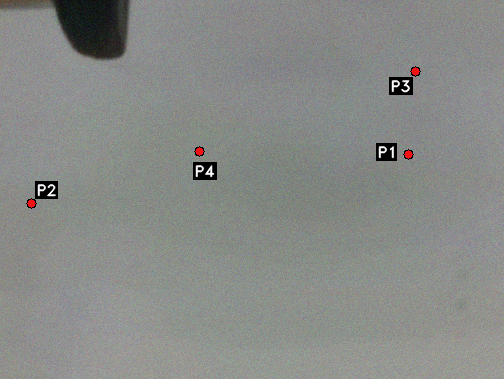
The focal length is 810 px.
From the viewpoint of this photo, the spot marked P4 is 0.507 meters away.
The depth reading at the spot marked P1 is 0.506 meters.
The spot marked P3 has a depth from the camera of 0.486 meters.
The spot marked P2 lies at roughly 0.521 meters from the camera.
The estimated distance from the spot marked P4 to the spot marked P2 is 0.115 meters.
